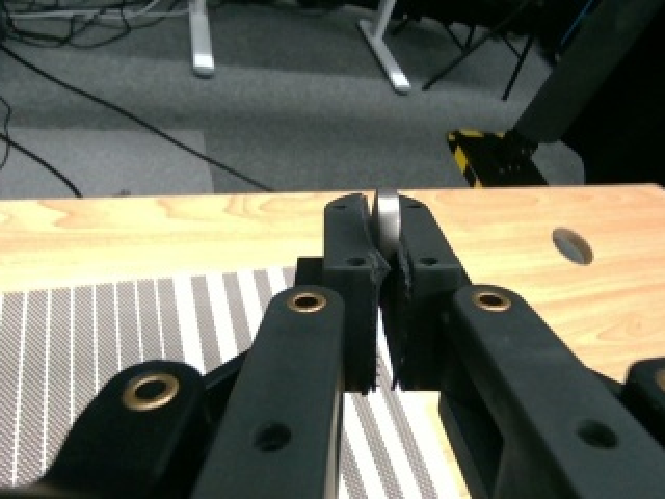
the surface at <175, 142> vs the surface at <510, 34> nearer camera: the surface at <175, 142>
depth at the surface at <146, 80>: 1.4 m
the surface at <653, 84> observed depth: 1.2 m
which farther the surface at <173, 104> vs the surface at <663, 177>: the surface at <173, 104>
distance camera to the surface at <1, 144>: 1.2 m
